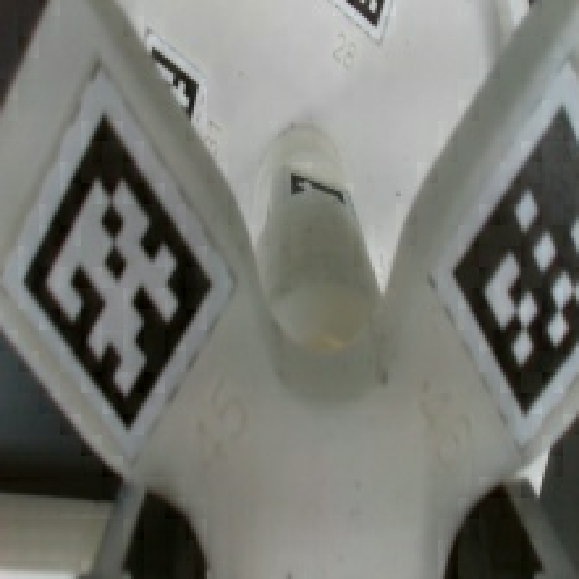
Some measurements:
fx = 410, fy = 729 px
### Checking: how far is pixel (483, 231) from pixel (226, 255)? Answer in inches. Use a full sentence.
A straight line from pixel (483, 231) to pixel (226, 255) would be 1.5 inches long.

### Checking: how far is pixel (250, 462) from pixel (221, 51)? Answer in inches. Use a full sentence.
A straight line from pixel (250, 462) to pixel (221, 51) would be 5.0 inches long.

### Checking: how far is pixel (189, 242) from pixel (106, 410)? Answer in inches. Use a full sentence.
A straight line from pixel (189, 242) to pixel (106, 410) would be 0.8 inches long.

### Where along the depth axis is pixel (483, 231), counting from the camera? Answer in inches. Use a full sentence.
In this image, the depth of pixel (483, 231) is roughly 2.4 inches.

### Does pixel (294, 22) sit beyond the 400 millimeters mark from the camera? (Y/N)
N

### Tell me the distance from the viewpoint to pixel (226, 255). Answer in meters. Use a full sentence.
Pixel (226, 255) lies at roughly 0.062 meters from the camera.

